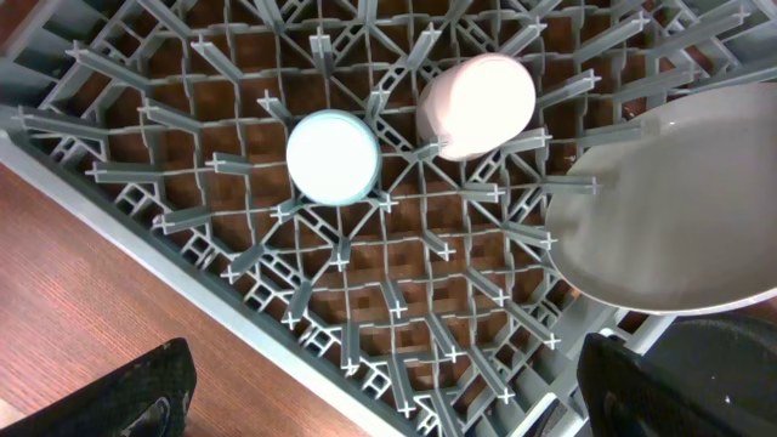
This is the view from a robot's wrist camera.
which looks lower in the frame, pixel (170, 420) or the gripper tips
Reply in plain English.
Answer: In the frame, pixel (170, 420) appears lower than the gripper tips.
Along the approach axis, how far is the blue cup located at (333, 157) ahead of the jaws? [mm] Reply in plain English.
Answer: The blue cup located at (333, 157) lies ahead of the gripper tips, along the gripper axis, by 168 millimetres.
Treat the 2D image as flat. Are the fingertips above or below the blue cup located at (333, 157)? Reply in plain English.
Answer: The fingertips appear below the blue cup located at (333, 157) in the 2D image.
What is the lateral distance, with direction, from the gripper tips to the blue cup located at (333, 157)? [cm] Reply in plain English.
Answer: Seen from the wrist camera, the blue cup located at (333, 157) is offset from the fingertips by 3.5 centimetres to the left.
